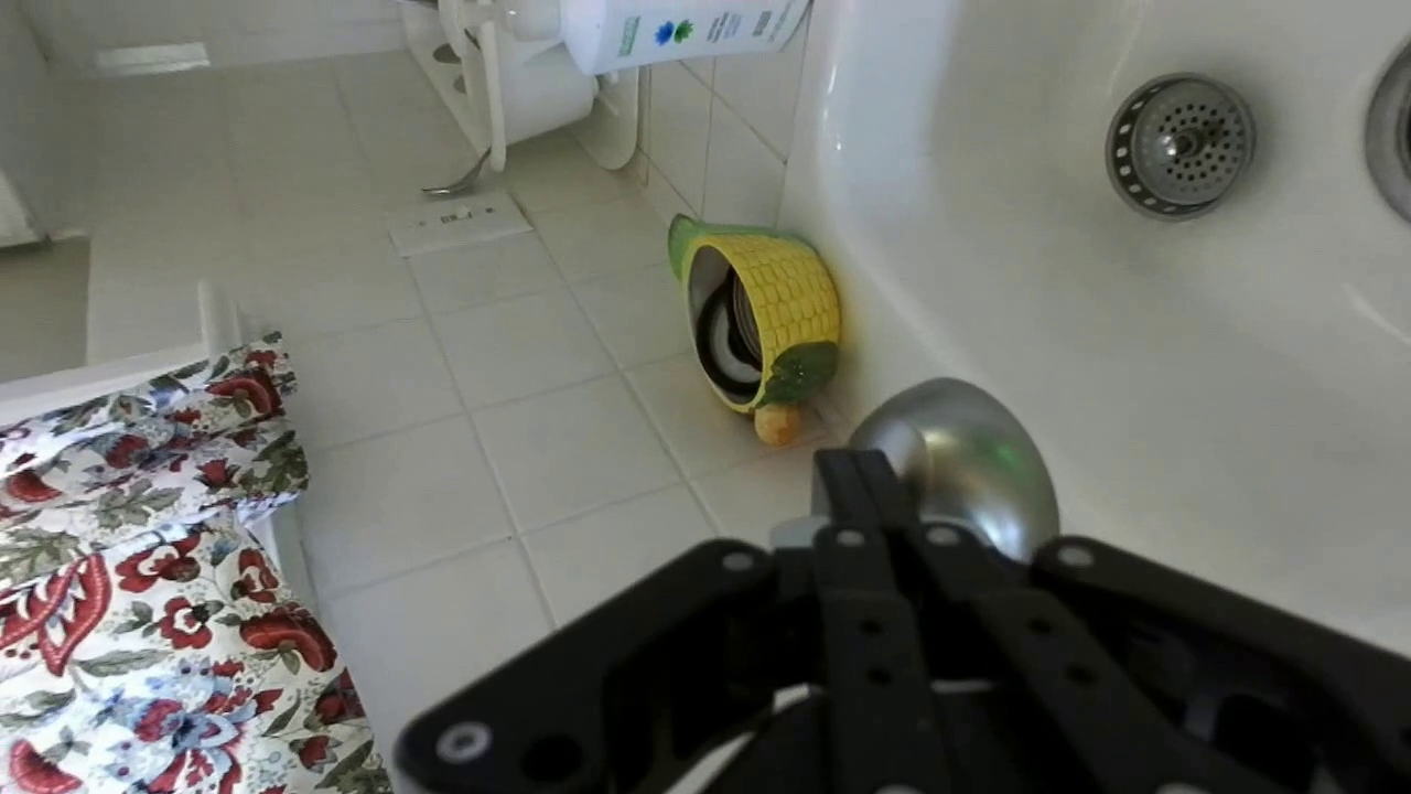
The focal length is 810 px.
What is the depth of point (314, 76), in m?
0.88
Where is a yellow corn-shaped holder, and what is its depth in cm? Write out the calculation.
Location: (752, 274)
Edge pixels: (739, 227), (796, 430)
Apparent span = √((796 - 739)² + (430 - 227)²) = 211 px
True span ≈ 13.6 cm
Depth = focal length · true span / apparent span = 810 · 13.6 / 211 = 52.2 cm
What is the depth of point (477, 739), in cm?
8.6
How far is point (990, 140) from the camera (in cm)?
53.2
